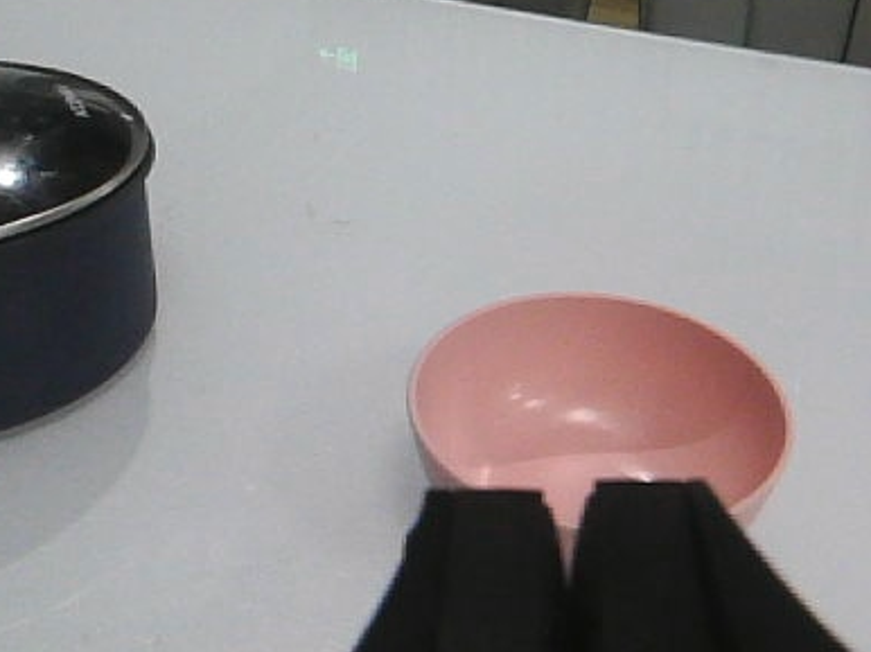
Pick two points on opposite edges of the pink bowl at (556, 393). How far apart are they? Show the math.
Physical span ≈ 13.3 cm
Opposite edges: (413, 428), (781, 395)
Apparent span = √((781 − 413)² + (428 − 395)²) = 369 px
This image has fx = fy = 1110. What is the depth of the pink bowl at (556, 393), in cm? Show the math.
Depth = focal length × physical span ÷ apparent span = 1110 × 13.3 ÷ 369 = 40.0 cm
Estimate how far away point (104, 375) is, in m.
0.45
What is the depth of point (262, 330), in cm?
50.3
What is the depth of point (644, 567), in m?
0.10
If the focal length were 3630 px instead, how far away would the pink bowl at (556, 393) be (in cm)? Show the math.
Depth = focal length × physical span ÷ apparent span = 3630 × 13.3 ÷ 369 = 130.8 cm
